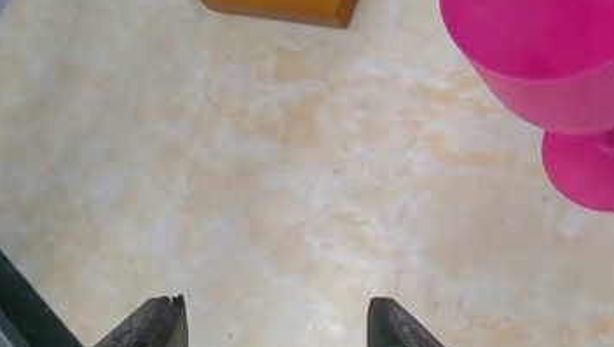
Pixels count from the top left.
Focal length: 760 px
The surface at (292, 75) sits 514 millimetres from the camera.
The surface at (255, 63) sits 533 millimetres from the camera.
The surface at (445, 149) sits 443 millimetres from the camera.
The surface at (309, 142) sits 489 millimetres from the camera.
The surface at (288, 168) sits 490 millimetres from the camera.
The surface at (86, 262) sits 544 millimetres from the camera.
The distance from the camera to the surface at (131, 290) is 515 millimetres.
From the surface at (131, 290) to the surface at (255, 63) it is 180 millimetres.
